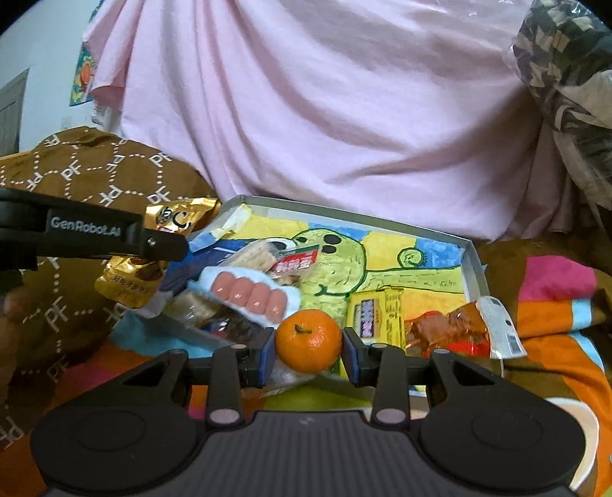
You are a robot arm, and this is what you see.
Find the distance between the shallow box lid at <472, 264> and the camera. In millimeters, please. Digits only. 314
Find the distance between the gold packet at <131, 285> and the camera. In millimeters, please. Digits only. 160
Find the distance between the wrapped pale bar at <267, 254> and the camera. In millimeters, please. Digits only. 303
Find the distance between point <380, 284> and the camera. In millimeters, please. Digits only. 312
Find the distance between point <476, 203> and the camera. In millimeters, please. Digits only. 369
